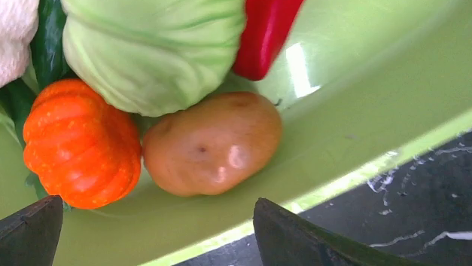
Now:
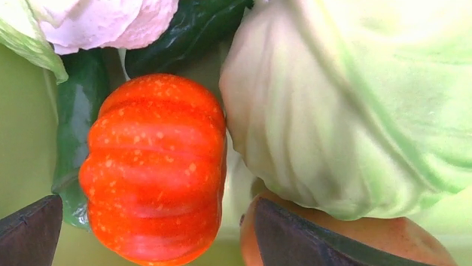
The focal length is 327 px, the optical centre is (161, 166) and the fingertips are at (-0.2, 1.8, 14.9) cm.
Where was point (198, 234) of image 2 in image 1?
[98, 162]
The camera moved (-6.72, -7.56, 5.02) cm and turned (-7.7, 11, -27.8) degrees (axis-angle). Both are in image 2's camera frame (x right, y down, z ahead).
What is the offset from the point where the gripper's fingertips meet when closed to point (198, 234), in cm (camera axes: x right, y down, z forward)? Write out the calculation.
In image 1: (98, 162)
Lens distortion: small
Without the rotation = (98, 162) rotated by (7.7, -11, 27.8) degrees = (51, 71)
Disparity in y = 71 - 234 = -163 px
Pixels from centre = 71 - 166 = -95 px
Depth = (focal length * move down - pixels from centre * move ahead) / disparity = (327 * (-7.56) - (-95) * 5.02) / (-163) = (-2472.12 - (-476.9)) / (-163) = -1995.22 / (-163) = 12.2 cm
Right of the camera = (x - centre x) * depth / focal length = (198 - 161) * 12.2 / 327 = 1.4 cm
Down from the camera = (y - centre y) * depth / focal length = (234 - 166) * 12.2 / 327 = 2.5 cm
Offset = (right, down, depth) - fingertips = (1.4, 2.5, 12.2) - (-0.2, 1.8, 14.9) = (1.6, 0.7, -2.7) cm
Between the fingers? maybe
